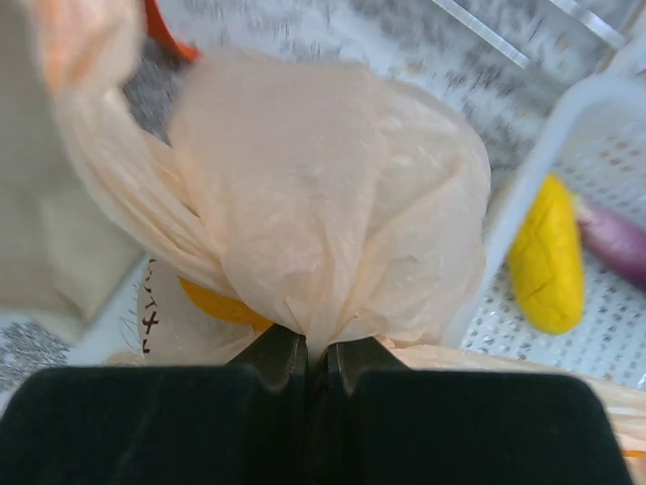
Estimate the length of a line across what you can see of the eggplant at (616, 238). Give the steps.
Physical size ≈ 3.5 cm
Edges: (603, 262), (628, 219)
Apparent size = sqrt((628 - 603)^2 + (262 - 219)^2) = 50 px
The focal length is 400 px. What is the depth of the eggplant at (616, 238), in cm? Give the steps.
Distance from the camera = focal length * physical size / apparent size = 400 * 3.5 / 50 = 28.0 cm
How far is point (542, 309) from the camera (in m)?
0.280
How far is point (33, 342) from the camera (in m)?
0.276
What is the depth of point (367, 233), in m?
0.100
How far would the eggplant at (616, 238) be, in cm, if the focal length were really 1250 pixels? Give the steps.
Distance from the camera = focal length * physical size / apparent size = 1250 * 3.5 / 50 = 87.5 cm
